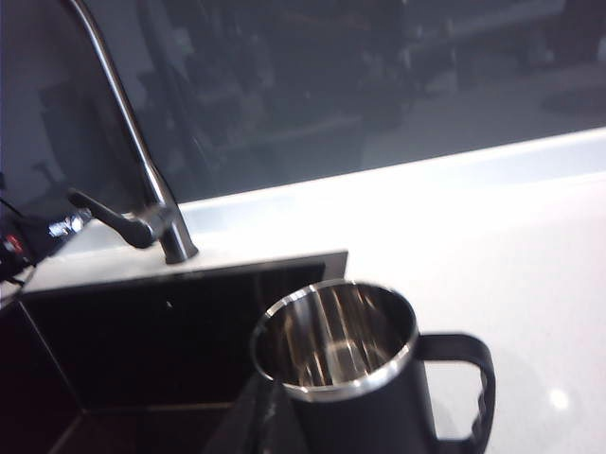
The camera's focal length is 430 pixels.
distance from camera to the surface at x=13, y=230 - 48 cm.
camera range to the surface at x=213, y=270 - 54 cm.
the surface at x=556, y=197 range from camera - 53 cm.
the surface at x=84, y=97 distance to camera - 62 cm.
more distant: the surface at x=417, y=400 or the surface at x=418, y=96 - The surface at x=418, y=96.
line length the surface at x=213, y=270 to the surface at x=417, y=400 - 38 cm.
